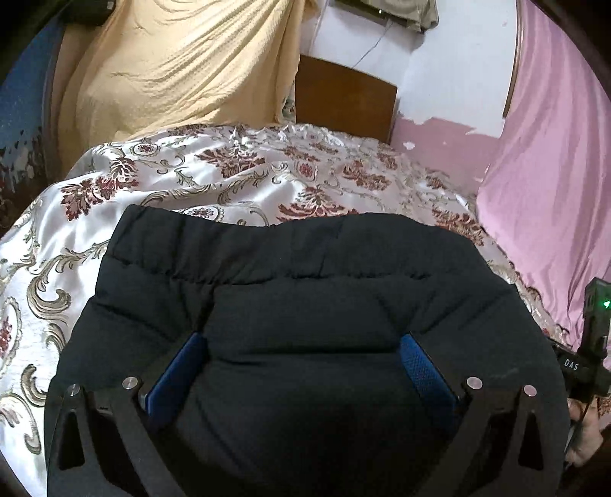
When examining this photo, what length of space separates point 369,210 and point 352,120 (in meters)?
1.184

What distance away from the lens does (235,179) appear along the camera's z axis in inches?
15.32

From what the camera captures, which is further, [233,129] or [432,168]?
[432,168]

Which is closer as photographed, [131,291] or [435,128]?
[131,291]

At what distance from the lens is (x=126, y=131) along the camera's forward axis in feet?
1.948

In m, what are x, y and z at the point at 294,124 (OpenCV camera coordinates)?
(-0.041, -0.781, 1.140)

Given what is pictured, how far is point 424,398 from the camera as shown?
0.252ft

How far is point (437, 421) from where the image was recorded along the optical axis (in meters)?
0.062

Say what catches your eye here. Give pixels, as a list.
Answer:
- garment (306, 306)

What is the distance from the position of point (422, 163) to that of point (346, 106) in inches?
23.22

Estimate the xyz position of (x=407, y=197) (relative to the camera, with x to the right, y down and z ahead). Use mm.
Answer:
(289, -188, 583)

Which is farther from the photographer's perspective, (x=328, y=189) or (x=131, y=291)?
(x=328, y=189)

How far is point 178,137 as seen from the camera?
0.492 metres

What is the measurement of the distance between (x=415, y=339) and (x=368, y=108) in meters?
1.620

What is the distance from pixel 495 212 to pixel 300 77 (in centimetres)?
124.2

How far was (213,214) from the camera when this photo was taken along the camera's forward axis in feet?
0.959

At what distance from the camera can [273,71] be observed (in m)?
0.970

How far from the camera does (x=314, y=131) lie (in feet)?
3.608
